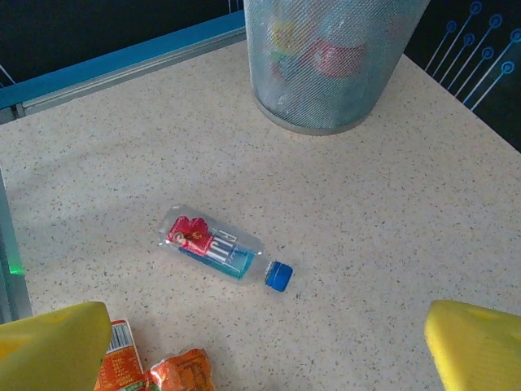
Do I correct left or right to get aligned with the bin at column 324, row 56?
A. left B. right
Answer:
B. right
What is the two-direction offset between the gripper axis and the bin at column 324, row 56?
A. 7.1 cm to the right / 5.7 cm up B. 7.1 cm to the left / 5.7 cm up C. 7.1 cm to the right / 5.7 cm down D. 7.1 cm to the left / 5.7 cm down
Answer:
A. 7.1 cm to the right / 5.7 cm up
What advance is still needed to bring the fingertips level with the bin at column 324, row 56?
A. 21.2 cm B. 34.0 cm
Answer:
B. 34.0 cm
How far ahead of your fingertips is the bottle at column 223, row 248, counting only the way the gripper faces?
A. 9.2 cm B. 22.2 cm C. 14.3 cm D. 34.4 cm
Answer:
B. 22.2 cm
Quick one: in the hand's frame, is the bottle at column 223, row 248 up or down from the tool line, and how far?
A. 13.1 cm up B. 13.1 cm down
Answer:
B. 13.1 cm down
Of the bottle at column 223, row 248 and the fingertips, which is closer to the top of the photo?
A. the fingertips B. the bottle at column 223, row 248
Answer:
B. the bottle at column 223, row 248
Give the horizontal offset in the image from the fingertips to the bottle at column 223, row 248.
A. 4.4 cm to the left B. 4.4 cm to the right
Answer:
A. 4.4 cm to the left
